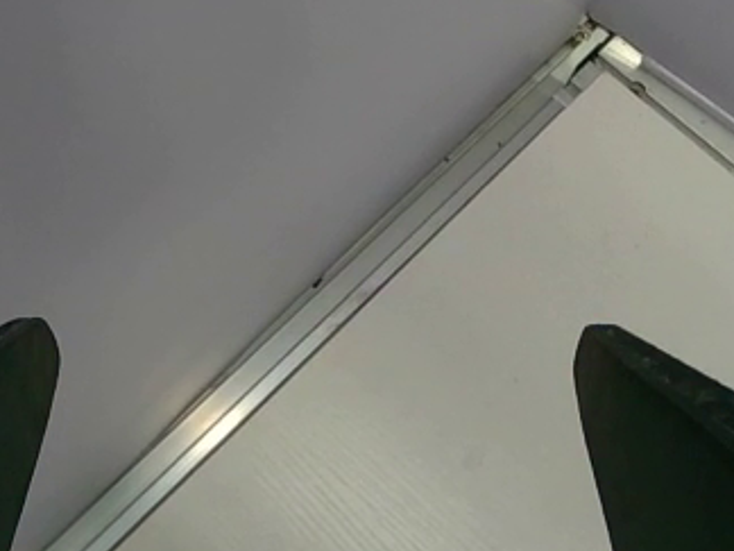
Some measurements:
- depth check: the spot at x=166, y=332 vs the spot at x=653, y=300, which is farther
- the spot at x=653, y=300
- The spot at x=16, y=434 and the spot at x=413, y=533: how much farther off is the second one?
- approximately 0.331m
- What's the depth to the spot at x=39, y=286?
- approximately 0.269m
- From this vantage point, how far off is the spot at x=692, y=32?
- approximately 0.535m
- The spot at x=166, y=332 from the spot at x=413, y=533, distance?
- approximately 0.170m
